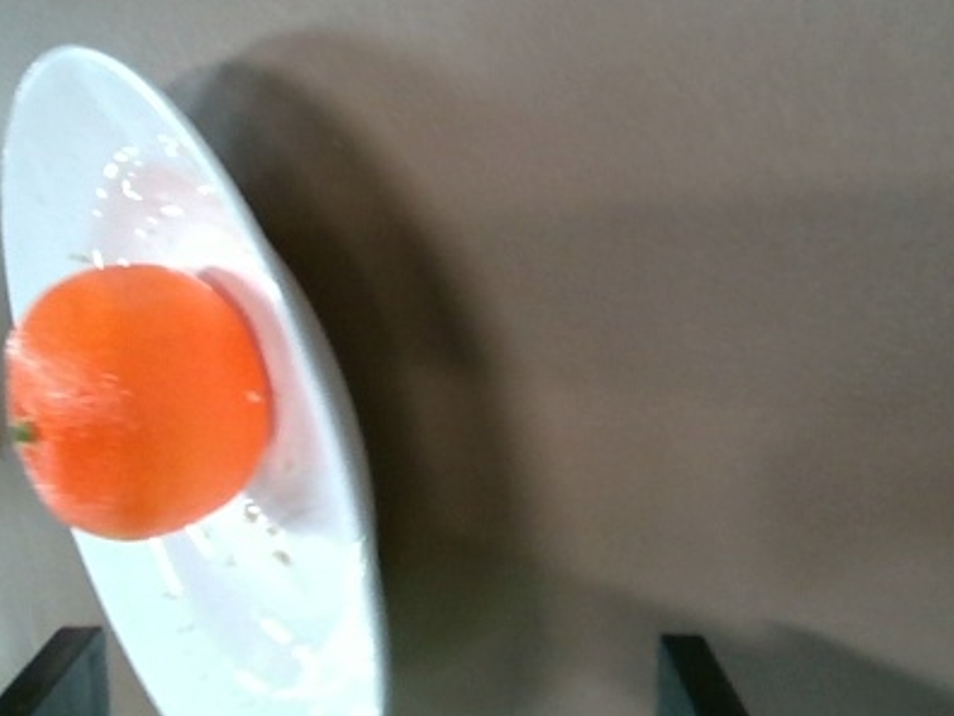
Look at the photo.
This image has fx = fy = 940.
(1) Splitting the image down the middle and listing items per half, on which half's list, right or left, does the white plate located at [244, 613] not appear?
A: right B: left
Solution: A
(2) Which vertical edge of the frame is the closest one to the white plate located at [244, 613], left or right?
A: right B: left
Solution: B
